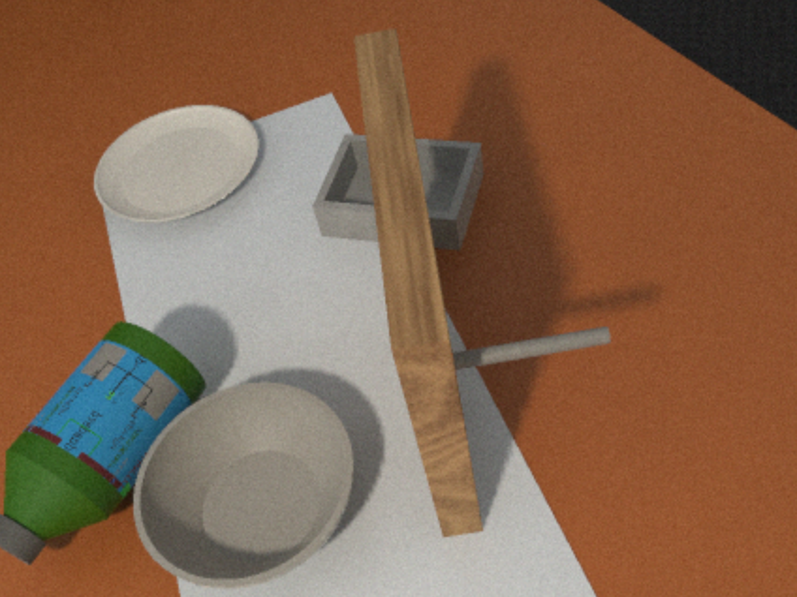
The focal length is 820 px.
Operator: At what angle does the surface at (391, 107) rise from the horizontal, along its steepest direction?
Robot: around 0 degrees
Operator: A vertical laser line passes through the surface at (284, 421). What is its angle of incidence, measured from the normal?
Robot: around 53 degrees
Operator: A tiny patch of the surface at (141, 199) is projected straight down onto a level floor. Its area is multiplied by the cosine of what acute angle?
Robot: around 2 degrees
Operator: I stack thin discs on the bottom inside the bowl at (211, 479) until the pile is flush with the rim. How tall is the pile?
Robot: around 3 cm
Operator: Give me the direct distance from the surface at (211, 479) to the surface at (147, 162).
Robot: around 30 cm
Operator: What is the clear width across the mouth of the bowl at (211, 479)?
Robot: around 11 cm
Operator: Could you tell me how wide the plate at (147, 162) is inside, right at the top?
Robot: around 13 cm
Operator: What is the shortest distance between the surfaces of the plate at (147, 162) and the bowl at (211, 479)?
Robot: around 19 cm
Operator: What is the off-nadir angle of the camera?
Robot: around 40 degrees
